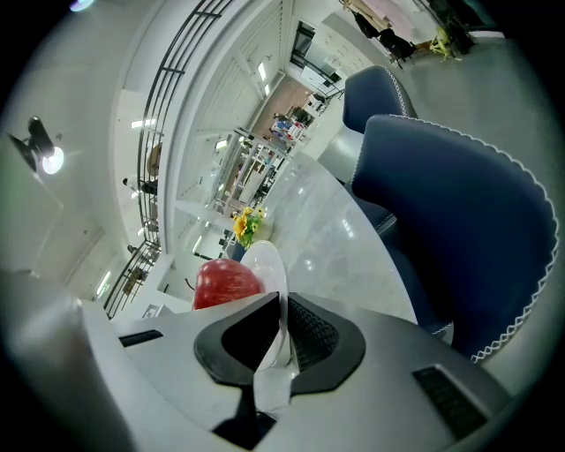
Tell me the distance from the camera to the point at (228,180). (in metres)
I'd say 2.93 m.
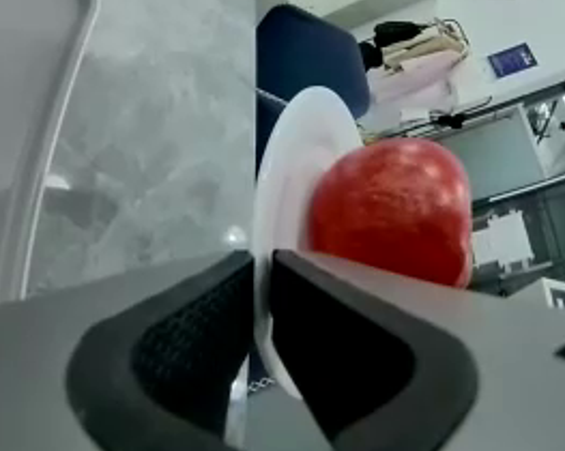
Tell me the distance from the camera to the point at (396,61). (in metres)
I'd say 2.73 m.
